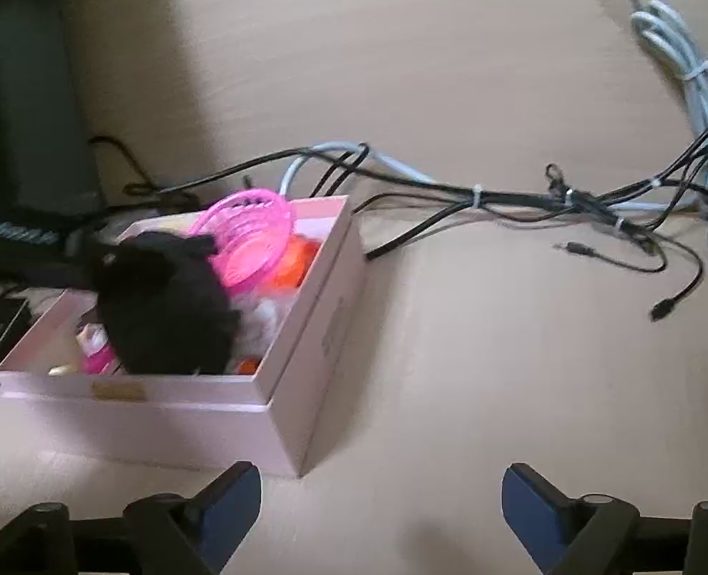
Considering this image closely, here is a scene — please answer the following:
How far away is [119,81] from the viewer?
49.9 centimetres

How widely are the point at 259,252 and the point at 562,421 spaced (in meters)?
0.197

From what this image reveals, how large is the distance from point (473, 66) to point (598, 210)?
0.520ft

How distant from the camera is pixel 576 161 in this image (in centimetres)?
43.4

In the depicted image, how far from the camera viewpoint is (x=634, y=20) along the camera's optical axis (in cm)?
33.8

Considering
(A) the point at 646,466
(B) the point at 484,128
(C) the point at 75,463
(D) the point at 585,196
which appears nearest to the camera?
(A) the point at 646,466

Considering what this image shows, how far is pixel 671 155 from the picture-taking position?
0.401 m

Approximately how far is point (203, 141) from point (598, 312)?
1.333ft

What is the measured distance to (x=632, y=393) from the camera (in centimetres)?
26.4

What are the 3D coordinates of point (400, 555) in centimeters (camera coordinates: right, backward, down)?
(2.0, -21.3, 11.7)

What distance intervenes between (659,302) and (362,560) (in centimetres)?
26.3

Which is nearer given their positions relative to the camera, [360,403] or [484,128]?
[360,403]

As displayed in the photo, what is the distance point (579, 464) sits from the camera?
0.766 feet

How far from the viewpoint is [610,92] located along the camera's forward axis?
39.2 centimetres

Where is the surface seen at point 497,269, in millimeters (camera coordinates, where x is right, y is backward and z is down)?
(107, -391, -14)

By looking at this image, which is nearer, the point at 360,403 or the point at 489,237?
the point at 360,403

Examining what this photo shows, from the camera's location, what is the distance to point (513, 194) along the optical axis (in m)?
0.441

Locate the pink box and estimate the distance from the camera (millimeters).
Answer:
(229, 406), 239 millimeters
